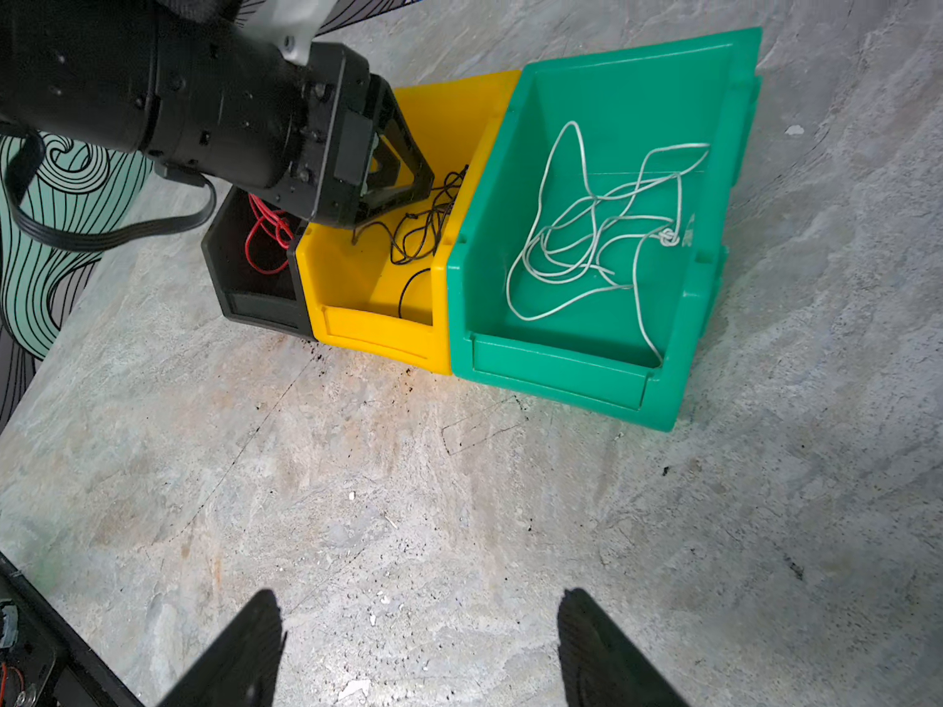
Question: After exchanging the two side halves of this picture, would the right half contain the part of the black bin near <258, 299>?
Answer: yes

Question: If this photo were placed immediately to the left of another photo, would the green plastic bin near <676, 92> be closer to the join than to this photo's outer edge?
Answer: yes

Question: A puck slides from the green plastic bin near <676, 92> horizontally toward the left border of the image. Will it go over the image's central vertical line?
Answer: yes

